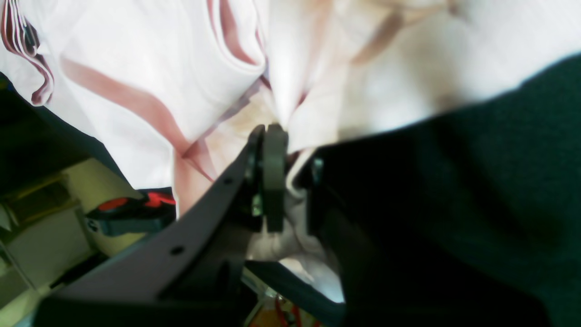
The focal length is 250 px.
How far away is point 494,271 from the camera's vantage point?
10.5 cm

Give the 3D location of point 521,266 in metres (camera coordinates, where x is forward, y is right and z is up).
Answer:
(0.098, 0.092, -0.041)

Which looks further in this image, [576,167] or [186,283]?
[576,167]

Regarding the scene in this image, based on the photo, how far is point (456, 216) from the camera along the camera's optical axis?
0.102 m

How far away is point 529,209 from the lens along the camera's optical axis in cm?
8.9

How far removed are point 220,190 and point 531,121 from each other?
0.332 ft

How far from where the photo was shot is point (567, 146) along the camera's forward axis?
76 millimetres

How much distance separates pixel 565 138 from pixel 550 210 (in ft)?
0.087

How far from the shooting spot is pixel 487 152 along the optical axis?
88 mm

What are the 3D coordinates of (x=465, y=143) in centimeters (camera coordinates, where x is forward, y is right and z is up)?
(8.6, 6.1, 0.7)

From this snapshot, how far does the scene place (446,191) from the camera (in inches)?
3.80

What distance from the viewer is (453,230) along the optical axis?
103 millimetres

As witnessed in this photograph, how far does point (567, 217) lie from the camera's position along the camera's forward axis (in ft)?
0.274

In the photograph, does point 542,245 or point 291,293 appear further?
point 291,293

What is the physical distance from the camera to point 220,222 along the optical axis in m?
0.066

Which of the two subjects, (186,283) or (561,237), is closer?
(186,283)

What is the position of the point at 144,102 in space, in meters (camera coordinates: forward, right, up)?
(0.152, -0.090, 0.038)

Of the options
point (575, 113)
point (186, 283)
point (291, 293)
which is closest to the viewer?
point (186, 283)

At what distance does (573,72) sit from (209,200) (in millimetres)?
106

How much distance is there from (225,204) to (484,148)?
9.1 cm

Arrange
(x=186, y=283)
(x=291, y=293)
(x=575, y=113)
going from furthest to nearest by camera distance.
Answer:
(x=291, y=293) > (x=575, y=113) > (x=186, y=283)

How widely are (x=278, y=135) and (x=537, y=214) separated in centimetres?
9.9

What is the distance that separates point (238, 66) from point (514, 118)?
0.106 meters
